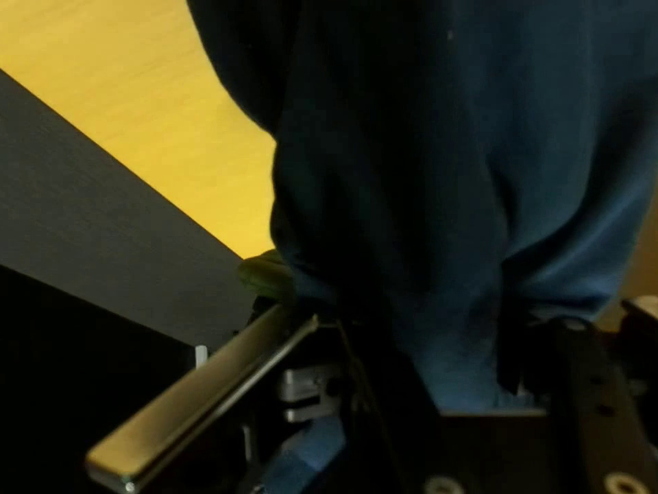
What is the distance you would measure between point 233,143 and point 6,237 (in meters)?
1.73

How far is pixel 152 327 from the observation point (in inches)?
105.86

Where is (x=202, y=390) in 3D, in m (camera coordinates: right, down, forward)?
(-0.025, 0.028, 0.099)

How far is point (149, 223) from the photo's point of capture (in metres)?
1.88

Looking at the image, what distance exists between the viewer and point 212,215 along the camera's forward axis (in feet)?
1.88

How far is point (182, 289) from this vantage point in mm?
2371

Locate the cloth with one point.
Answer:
(435, 171)

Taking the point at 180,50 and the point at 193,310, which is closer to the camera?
the point at 180,50

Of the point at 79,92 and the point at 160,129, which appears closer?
the point at 79,92

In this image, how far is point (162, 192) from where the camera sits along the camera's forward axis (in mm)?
526

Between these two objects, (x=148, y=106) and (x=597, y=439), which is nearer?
(x=597, y=439)

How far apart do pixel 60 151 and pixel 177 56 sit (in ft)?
4.28

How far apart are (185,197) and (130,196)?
1.30m

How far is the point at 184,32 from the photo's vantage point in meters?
0.37

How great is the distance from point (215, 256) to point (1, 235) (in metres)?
0.78

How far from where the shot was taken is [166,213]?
72.43 inches

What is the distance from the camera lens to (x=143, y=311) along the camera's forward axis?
2499 millimetres

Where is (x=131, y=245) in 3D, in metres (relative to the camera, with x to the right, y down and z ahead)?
(-0.780, -0.007, 1.986)
